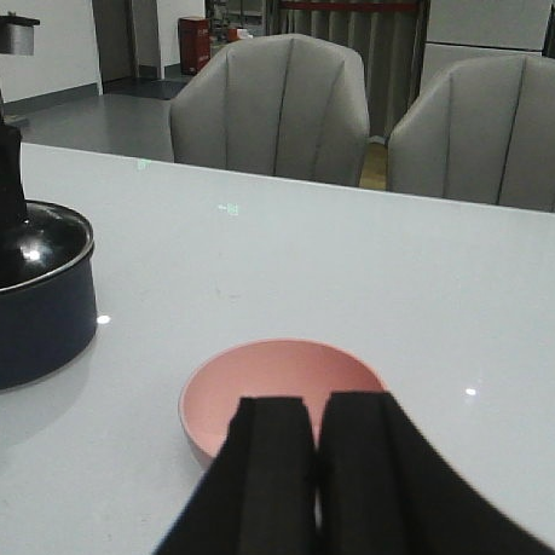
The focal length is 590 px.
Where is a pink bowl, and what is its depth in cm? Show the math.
Position in the image: (271, 387)
Edge pixels: (180, 416), (372, 370)
Size in pixels = sqrt((372 - 180)^2 + (416 - 370)^2) = 197 px
Actual size ≈ 13.8 cm
Distance from the camera = focal length * actual size / size in pixels = 590 * 13.8 / 197 = 41.3 cm
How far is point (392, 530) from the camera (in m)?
0.080
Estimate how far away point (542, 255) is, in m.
0.744
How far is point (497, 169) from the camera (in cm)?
128.4
